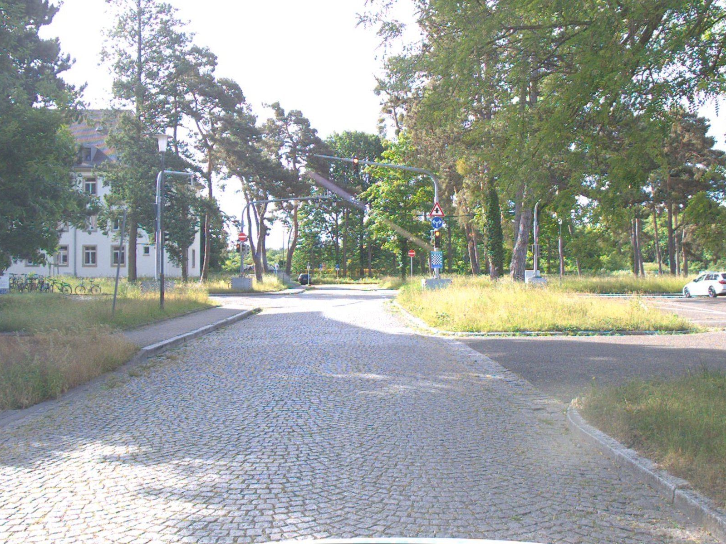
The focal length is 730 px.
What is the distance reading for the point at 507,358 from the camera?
13.2 metres

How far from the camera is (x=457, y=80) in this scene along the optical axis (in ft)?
26.3

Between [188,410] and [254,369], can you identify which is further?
[254,369]

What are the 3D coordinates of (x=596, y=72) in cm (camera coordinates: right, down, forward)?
(225, -183, 701)

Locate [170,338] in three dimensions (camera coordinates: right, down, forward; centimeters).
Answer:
(-422, 140, 1612)

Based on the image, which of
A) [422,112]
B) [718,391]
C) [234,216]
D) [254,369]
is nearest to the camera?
[718,391]

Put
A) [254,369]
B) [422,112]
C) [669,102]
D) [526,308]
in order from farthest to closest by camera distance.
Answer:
[526,308] → [254,369] → [422,112] → [669,102]

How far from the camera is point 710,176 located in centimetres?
926

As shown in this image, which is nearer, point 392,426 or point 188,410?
point 392,426

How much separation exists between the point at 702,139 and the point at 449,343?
51429 millimetres

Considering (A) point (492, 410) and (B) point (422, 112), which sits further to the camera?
(B) point (422, 112)

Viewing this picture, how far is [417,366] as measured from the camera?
472 inches

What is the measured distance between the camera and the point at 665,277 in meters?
54.4

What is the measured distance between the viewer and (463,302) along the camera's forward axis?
22.1 meters

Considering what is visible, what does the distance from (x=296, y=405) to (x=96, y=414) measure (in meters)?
2.25

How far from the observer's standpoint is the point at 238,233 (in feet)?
179

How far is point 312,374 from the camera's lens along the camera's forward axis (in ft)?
35.4

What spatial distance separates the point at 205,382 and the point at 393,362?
340cm

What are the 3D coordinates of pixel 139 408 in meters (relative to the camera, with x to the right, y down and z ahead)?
(-2.58, 1.51, 8.51)

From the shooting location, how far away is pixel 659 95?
7173mm

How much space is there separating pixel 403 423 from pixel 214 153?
5780cm

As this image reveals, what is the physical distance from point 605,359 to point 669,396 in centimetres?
506

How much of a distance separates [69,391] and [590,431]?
6.69 meters
